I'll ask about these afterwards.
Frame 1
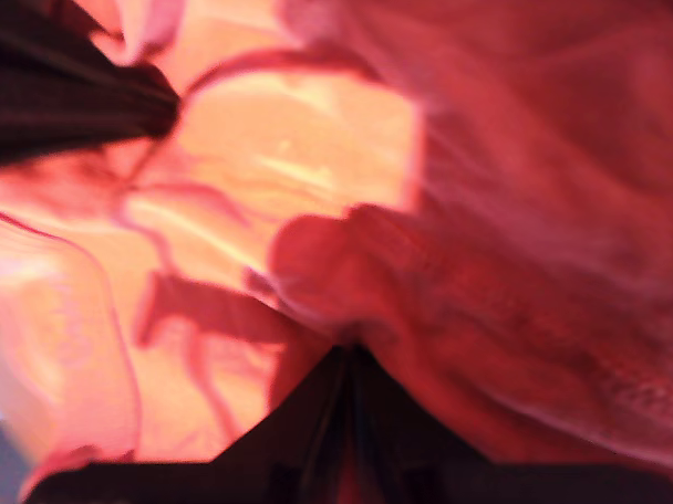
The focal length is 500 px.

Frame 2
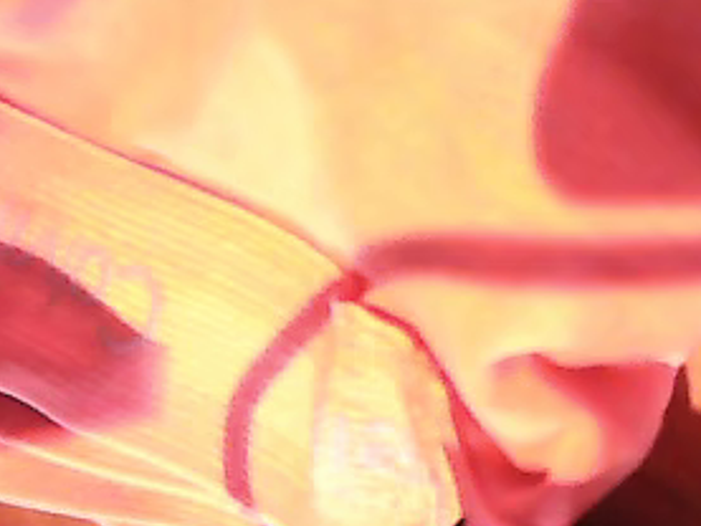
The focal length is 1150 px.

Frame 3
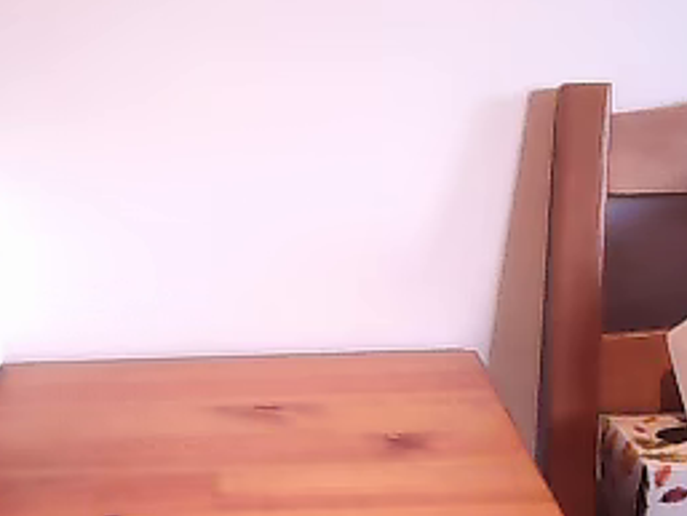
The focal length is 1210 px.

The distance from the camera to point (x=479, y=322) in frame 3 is 81.7 centimeters.
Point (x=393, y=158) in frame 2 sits 12.4 centimeters from the camera.
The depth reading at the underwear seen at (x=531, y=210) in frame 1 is 9.9 centimeters.
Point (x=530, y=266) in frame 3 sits 81.2 centimeters from the camera.
